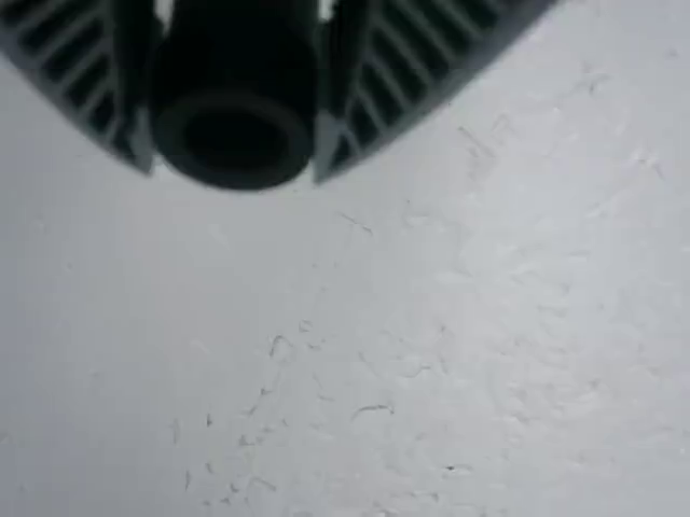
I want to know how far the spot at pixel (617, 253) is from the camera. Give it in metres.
0.257 metres

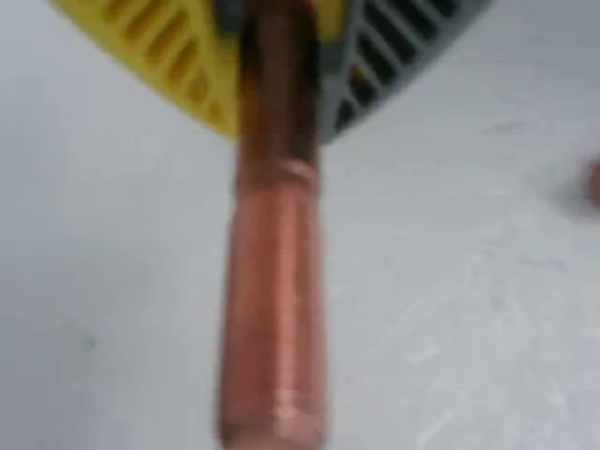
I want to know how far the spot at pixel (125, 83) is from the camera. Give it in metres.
0.165 metres

